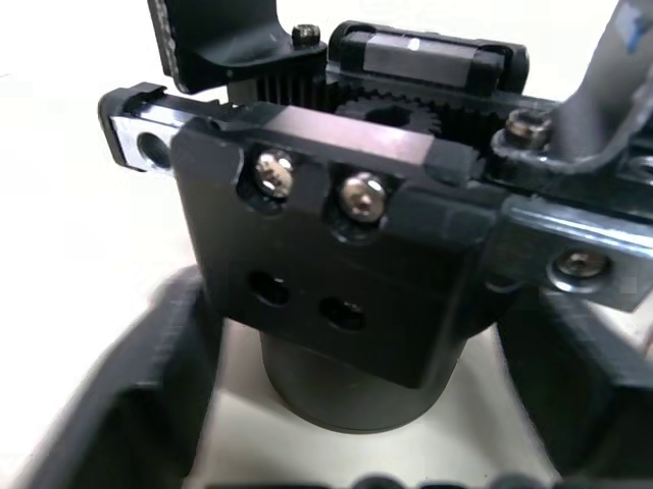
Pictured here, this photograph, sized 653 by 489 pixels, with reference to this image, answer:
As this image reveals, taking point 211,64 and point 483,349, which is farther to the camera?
point 483,349

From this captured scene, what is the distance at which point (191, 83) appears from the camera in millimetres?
63

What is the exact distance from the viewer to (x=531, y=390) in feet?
0.230

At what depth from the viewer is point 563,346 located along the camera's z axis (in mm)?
62

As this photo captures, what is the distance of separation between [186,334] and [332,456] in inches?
1.62

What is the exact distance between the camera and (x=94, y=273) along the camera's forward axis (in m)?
0.114

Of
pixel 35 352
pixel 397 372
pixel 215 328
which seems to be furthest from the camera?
pixel 35 352

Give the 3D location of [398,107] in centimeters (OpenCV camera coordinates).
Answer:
(1.1, -2.0, 6.0)

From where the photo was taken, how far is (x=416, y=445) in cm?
8.3

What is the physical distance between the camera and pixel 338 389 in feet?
0.232

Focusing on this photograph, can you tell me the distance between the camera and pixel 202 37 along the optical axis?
2.41 inches

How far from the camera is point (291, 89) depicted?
0.072 m

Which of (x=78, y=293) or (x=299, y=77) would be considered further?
(x=78, y=293)

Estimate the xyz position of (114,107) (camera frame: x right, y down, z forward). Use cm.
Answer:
(-3.4, -2.2, 6.4)

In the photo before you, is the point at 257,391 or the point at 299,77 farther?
the point at 257,391

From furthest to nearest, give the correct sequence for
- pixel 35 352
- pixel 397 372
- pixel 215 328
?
1. pixel 35 352
2. pixel 215 328
3. pixel 397 372

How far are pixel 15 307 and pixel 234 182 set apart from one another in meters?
0.095

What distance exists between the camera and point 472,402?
0.090m

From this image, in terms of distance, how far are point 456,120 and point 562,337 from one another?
0.038m

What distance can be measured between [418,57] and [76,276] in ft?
0.351

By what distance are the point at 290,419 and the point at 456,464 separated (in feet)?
0.116

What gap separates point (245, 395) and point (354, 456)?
0.027 m

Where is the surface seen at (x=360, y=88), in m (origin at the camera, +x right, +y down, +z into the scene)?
(0.006, -0.027, 0.069)
